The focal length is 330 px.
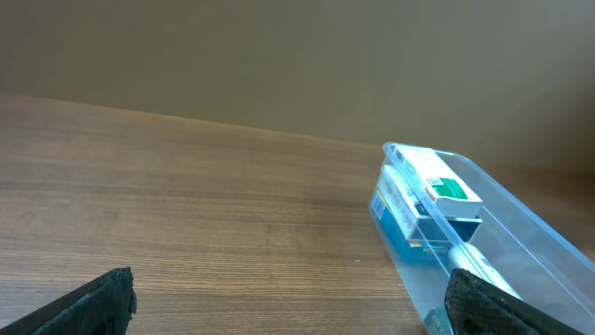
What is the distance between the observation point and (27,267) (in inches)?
10.45

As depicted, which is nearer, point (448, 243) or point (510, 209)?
point (448, 243)

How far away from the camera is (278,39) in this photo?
21.33 inches

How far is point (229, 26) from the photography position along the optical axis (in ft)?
1.705

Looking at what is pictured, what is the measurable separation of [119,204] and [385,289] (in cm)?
30.5

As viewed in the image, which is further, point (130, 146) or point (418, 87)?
point (418, 87)

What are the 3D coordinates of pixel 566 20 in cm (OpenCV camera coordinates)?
(49.1, -26.8, 59.5)

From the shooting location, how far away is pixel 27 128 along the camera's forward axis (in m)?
0.444

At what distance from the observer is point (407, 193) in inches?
14.34

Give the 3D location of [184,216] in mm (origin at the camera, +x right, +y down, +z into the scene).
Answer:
(-128, 55, 363)

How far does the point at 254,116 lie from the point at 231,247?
0.322 m

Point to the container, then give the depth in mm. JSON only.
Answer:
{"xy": [531, 238], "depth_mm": 338}

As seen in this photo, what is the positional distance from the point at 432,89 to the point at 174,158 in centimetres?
49.2

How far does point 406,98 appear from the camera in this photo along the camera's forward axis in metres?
0.636

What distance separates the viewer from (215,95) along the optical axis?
57.6cm

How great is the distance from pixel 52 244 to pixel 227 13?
0.399m

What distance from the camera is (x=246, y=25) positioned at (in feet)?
1.714

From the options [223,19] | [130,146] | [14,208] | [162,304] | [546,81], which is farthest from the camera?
[546,81]
